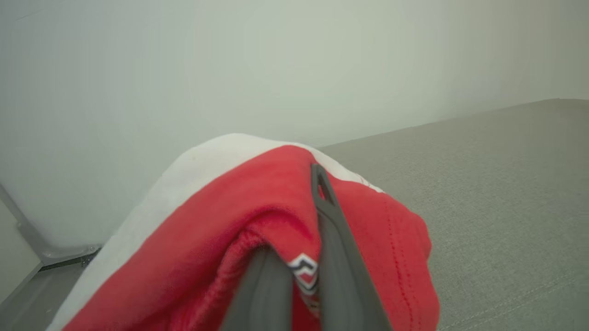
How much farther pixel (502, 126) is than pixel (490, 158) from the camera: 5 in.
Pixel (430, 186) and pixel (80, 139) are 40 in apart.
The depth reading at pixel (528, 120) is 22 in.
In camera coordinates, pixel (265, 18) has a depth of 26 in.
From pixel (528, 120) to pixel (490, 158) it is 10 in.
